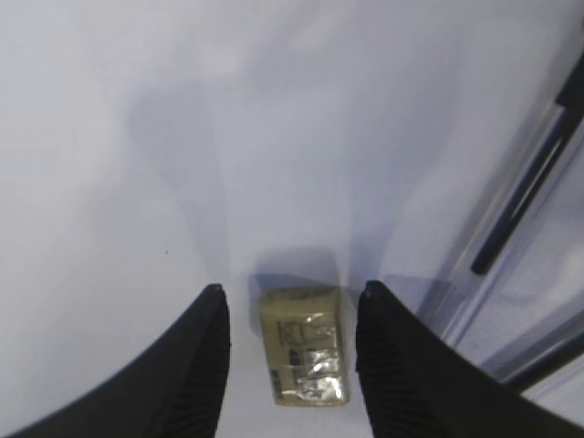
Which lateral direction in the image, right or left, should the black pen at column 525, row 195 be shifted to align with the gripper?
Left.

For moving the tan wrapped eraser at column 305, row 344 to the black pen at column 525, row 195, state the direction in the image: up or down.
Up.

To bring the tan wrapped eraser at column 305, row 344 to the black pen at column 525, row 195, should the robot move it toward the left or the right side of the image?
Right.

